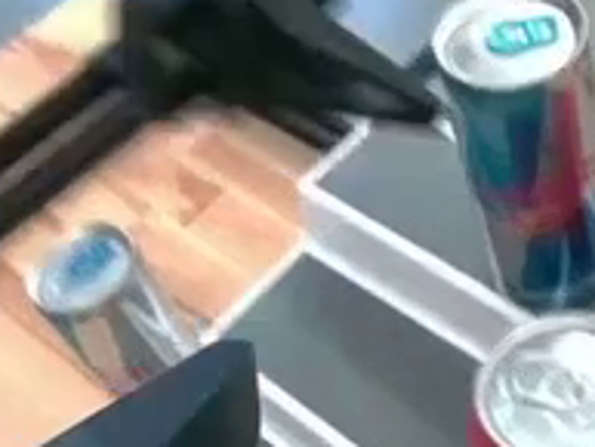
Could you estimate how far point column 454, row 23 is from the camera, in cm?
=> Seen from the camera, point column 454, row 23 lies at a depth of 34.3 centimetres.
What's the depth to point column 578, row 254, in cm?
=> Point column 578, row 254 lies at roughly 38.1 centimetres from the camera.
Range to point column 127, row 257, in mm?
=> Point column 127, row 257 sits 479 millimetres from the camera.
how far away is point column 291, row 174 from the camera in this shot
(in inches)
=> From the viewpoint of this photo, point column 291, row 174 is 26.5 inches away.
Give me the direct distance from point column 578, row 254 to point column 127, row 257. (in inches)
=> The real-world distance between point column 578, row 254 and point column 127, row 257 is approximately 8.2 inches.
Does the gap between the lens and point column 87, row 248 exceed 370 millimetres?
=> Yes.
